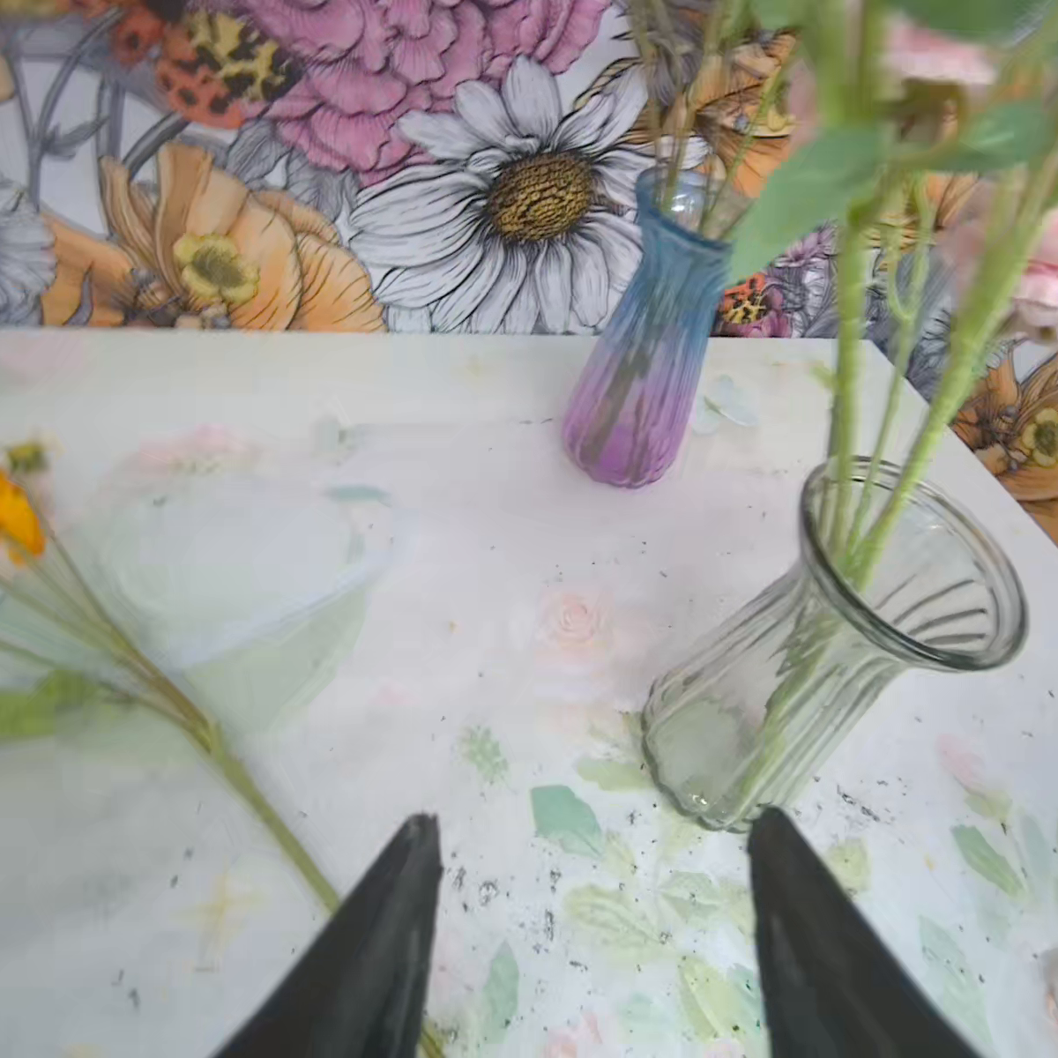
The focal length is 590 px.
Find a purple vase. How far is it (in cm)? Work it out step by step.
Pixel: (633, 365)
Edge pixels: (611, 315), (706, 345)
Size in the image = √((706 − 611)² + (345 − 315)²) = 100 px
True size ≈ 7.4 cm
Depth = focal length × true size ÷ size in the image = 590 × 7.4 ÷ 100 = 43.7 cm
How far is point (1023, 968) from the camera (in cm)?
36.1
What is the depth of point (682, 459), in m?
0.573
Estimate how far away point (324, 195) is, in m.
0.497
